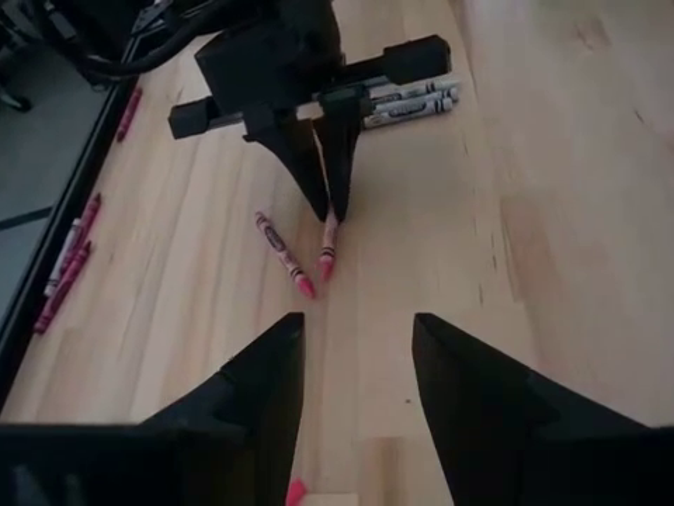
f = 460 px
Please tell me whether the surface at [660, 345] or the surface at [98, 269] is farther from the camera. The surface at [98, 269].
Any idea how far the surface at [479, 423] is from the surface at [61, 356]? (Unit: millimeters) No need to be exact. 373 mm.
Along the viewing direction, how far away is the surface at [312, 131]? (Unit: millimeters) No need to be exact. 321 mm.
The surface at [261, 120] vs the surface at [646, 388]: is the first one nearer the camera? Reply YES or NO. NO.
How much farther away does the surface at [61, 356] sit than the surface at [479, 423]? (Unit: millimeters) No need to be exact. 278 mm.
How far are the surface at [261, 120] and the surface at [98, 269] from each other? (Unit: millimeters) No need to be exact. 219 mm.
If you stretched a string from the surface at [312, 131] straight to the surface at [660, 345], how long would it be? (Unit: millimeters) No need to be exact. 237 mm.
